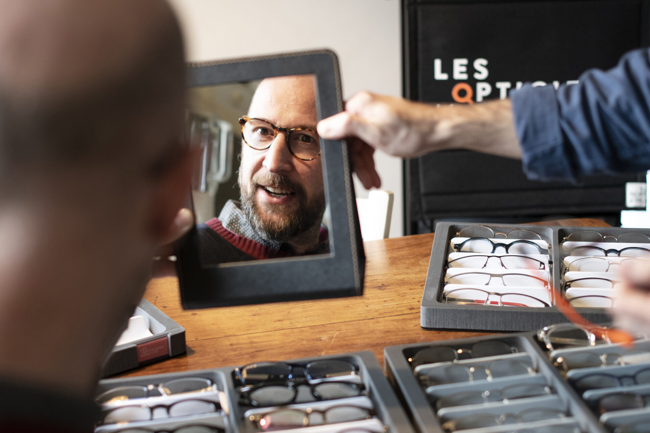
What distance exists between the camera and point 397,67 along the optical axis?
3.82 m

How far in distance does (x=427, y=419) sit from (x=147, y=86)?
662mm

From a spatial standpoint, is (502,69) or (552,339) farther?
(502,69)

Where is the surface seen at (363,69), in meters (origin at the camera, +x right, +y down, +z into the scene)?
(0.20, -0.78, 3.81)

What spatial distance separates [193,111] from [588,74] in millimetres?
743

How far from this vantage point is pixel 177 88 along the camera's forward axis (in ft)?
2.31

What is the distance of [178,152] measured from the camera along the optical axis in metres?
0.72

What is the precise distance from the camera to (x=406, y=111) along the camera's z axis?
1387mm

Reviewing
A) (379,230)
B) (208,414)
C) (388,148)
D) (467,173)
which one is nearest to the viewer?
(208,414)

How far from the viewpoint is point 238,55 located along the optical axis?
3.72m

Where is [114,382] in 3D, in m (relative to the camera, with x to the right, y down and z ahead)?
(-0.35, 0.27, 1.19)

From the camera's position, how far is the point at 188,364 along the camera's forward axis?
4.47 feet

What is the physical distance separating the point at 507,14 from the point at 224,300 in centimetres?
180

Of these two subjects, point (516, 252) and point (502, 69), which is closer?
point (516, 252)

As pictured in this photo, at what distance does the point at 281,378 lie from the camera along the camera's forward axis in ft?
3.94

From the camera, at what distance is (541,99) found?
1353 mm

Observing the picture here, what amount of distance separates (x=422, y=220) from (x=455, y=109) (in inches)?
57.3

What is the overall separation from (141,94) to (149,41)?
5cm

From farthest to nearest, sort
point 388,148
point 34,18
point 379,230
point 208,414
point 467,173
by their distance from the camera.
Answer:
point 467,173 → point 379,230 → point 388,148 → point 208,414 → point 34,18

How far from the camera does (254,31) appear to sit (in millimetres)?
3694

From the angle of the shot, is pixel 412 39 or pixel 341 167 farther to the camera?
pixel 412 39

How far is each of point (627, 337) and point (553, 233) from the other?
18.0 inches

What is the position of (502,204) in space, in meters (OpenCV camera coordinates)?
(0.70, -0.05, 2.82)
